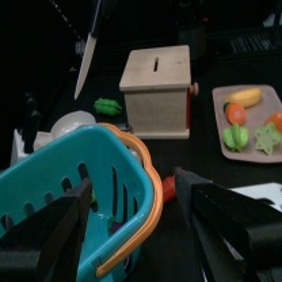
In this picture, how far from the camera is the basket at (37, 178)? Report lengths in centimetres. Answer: 31.3
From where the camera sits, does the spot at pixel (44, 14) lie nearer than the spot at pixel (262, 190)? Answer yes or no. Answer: no
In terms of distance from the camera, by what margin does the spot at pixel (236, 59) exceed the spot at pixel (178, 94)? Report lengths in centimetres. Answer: 23.5
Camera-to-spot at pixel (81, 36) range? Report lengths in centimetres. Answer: 89.1
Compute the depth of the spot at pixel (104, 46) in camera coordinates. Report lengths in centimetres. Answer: 87.7
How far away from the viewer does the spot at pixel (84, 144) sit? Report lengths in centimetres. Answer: 33.8
